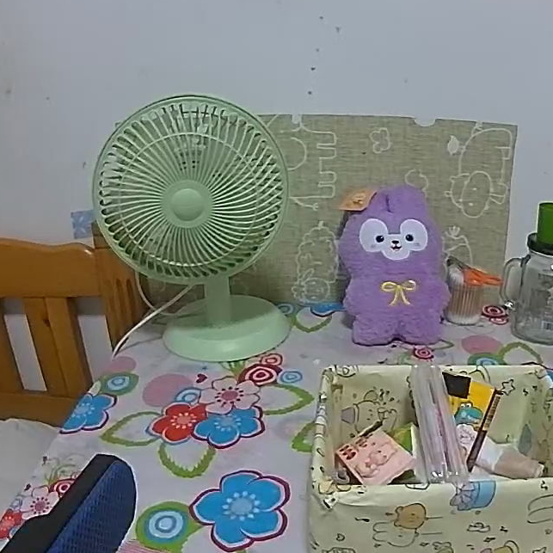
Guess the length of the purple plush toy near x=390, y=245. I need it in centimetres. ~21.0 centimetres
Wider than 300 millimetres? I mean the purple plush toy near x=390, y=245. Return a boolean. False
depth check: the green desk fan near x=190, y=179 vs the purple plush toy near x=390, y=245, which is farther The purple plush toy
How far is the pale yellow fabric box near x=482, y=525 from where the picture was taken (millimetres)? ~320 millimetres
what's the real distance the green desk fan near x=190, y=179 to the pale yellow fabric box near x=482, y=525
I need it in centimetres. ~42.0 centimetres
